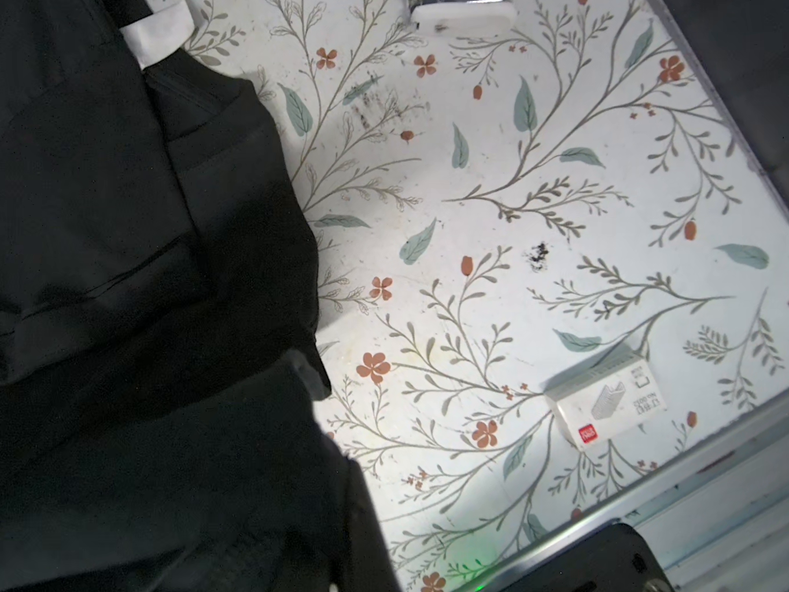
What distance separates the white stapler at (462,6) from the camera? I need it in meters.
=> approx. 0.22m
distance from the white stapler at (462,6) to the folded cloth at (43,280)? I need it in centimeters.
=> approx. 29cm
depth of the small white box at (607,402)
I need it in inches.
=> approx. 9in
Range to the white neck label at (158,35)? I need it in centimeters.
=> approx. 25cm
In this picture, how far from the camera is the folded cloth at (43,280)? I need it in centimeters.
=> approx. 24cm
